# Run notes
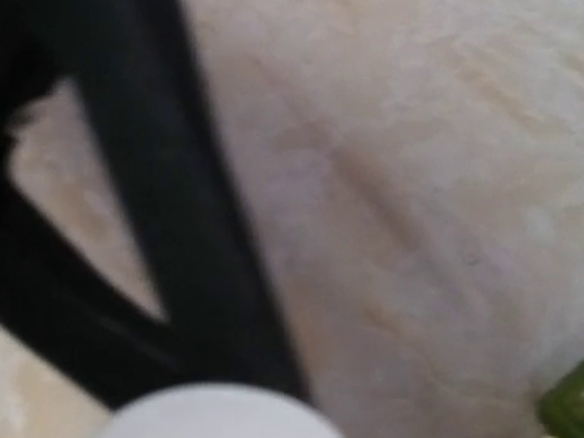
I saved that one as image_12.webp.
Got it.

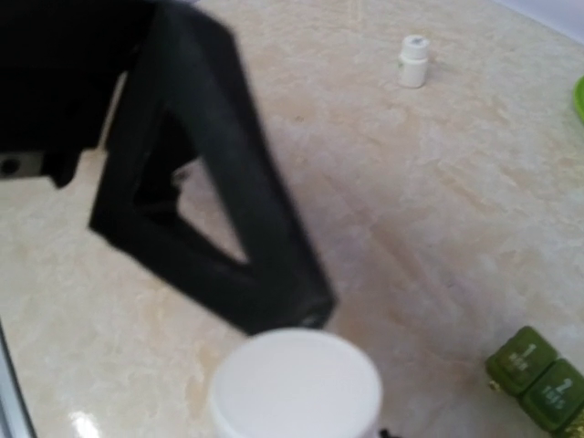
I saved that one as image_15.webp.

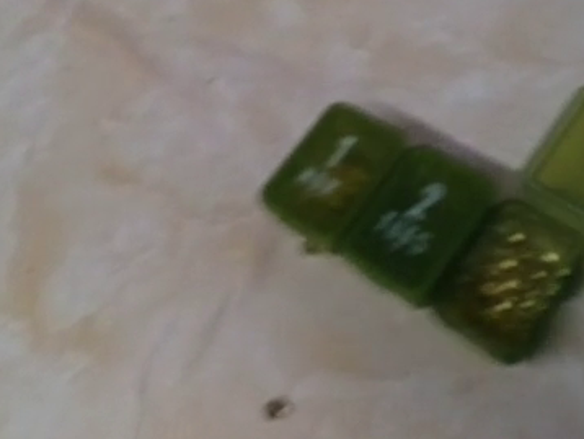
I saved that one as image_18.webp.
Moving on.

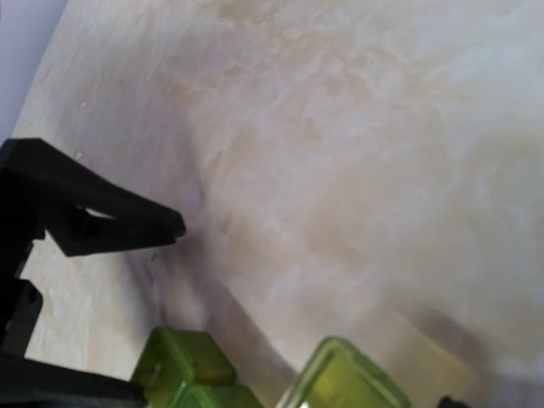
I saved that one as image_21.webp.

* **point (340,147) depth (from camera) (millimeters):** 143
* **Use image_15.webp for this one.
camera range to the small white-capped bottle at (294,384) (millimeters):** 70
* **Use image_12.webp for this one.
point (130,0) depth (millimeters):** 86
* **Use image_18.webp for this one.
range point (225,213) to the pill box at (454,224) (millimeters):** 81
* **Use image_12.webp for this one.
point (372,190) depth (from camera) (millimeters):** 336
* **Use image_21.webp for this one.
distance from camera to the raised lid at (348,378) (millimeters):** 96
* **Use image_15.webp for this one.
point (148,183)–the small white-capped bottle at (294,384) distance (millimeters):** 67
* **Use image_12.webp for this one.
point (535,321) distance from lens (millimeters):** 307
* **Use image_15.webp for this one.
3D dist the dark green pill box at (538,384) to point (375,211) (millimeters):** 181
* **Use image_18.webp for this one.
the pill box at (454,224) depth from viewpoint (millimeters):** 219
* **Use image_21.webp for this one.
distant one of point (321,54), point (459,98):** point (321,54)
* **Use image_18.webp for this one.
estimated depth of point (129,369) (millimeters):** 253
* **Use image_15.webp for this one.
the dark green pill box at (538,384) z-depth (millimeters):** 248
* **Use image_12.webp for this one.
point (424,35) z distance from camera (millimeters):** 391
